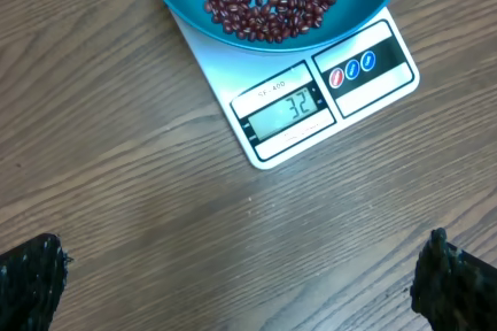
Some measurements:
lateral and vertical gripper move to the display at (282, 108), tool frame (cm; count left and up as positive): -3, -4
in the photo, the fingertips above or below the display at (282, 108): below
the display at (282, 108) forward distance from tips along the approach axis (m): 0.20
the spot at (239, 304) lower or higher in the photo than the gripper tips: lower
